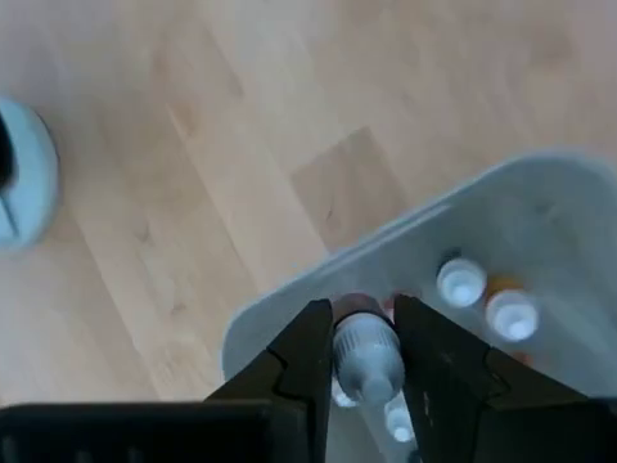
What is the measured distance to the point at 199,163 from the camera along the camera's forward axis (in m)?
0.24

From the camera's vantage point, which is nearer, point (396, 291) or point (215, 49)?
point (396, 291)

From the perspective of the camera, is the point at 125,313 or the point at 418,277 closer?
the point at 418,277

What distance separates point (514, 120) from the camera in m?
0.18

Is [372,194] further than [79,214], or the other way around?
[79,214]

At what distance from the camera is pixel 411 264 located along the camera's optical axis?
202 mm

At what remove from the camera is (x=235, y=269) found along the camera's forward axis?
0.774 feet

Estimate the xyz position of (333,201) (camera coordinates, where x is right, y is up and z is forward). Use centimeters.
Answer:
(1.3, 1.6, 21.5)

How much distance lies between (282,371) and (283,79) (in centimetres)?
18.8

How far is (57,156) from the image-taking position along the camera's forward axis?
0.27 meters

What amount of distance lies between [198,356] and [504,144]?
201 millimetres

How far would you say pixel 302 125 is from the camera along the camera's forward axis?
220mm

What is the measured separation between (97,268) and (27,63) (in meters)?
0.15

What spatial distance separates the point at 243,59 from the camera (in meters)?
0.23

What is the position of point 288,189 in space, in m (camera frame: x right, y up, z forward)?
(-0.010, 0.022, 0.224)

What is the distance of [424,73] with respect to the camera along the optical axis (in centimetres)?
19.8

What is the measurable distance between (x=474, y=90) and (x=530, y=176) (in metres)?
0.05
